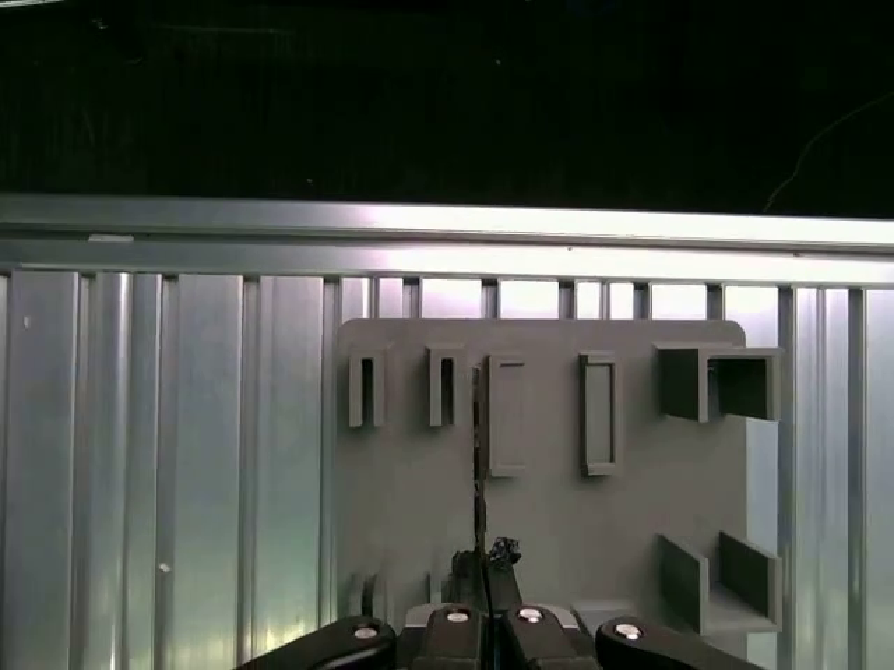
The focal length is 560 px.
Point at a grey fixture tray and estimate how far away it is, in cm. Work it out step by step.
Pixel: (619, 494)
Opposite edges: (334, 475), (745, 478)
Size in pixels = sqrt((745 - 334)**2 + (478 - 475)**2) = 411 px
True size ~ 20.8 cm
Depth = focal length * true size / size in pixels = 560 * 20.8 / 411 = 28.3 cm
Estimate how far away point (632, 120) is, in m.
1.112
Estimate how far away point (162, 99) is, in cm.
104.1
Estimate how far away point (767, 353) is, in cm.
24.5
